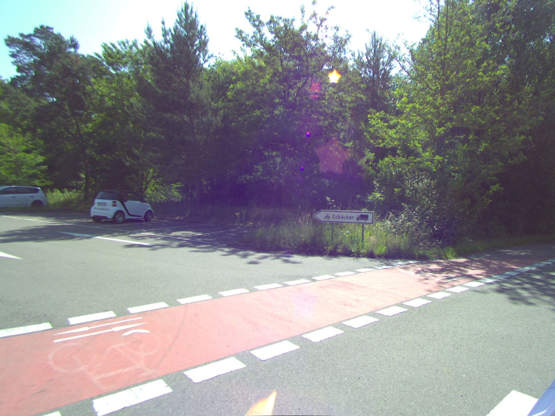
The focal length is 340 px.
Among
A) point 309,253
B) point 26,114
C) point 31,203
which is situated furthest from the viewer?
point 26,114

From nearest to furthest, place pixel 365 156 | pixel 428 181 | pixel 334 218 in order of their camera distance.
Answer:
pixel 334 218 < pixel 428 181 < pixel 365 156

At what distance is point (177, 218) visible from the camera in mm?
19305

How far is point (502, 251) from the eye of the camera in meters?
11.8

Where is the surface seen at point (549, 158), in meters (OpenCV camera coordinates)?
(15.07, -2.61, 18.39)

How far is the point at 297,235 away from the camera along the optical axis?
11.1 meters

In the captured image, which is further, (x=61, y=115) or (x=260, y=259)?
(x=61, y=115)

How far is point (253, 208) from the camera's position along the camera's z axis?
65.6ft

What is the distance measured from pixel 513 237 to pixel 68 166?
27.9 meters

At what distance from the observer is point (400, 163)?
16.0 metres

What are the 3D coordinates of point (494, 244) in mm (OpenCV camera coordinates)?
(8559, 1404, 13190)

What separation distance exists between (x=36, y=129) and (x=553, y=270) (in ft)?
101

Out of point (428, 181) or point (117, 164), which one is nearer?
point (428, 181)

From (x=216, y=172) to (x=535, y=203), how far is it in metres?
17.8

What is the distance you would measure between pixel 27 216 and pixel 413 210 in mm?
18457

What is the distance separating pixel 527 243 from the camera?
573 inches

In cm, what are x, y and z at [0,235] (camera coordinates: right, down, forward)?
(-881, 83, 1143)

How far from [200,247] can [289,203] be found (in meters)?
11.2

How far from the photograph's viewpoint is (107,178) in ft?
90.2

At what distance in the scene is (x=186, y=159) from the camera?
75.0 ft

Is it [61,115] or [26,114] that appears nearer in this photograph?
[61,115]

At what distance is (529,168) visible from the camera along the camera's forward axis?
68.9 feet

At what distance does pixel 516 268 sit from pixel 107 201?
16.2 m
